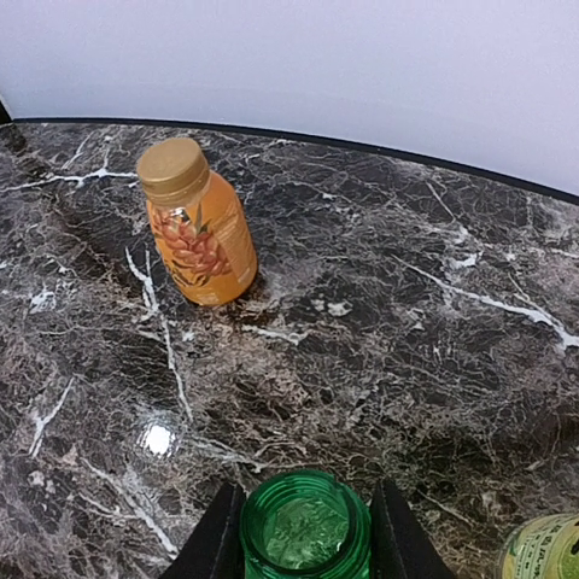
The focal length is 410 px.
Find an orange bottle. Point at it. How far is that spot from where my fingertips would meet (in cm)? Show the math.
Where the fingertips would meet: at (308, 499), depth ≈ 9.4 cm
Orange bottle: at (204, 244), depth ≈ 24.3 cm
Forward = object depth - fingertip depth = 24.3 - 9.4 = 14.9 cm
Right of the fingertips ≈ -6.2 cm
Down from the fingertips ≈ -8.0 cm
Distance = sqrt(forward^2 + right^2 + down^2) = sqrt(14.9^2 + (-6.2)^2 + (-8.0)^2) = 18.0 cm
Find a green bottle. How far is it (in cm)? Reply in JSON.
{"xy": [306, 524], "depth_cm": 7.9}
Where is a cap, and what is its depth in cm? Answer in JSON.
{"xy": [171, 169], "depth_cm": 21.0}
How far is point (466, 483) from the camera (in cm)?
21.8
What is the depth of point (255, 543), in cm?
7.6
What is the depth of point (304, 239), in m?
0.326
